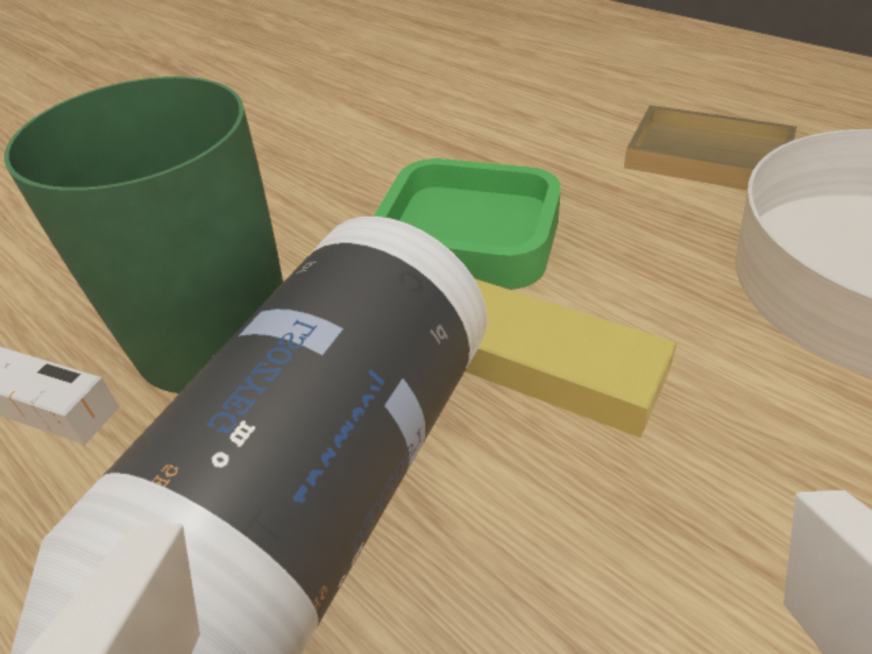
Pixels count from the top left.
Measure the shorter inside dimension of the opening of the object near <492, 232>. 5.7cm
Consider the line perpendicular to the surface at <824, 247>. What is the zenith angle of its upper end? 0°
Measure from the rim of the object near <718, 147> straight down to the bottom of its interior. 0.8cm
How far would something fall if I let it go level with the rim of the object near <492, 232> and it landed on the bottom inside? 1.3cm
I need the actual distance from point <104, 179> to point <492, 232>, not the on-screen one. 16.0cm
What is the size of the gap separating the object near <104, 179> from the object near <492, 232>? 4.5cm
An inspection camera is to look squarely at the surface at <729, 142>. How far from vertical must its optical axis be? 0°
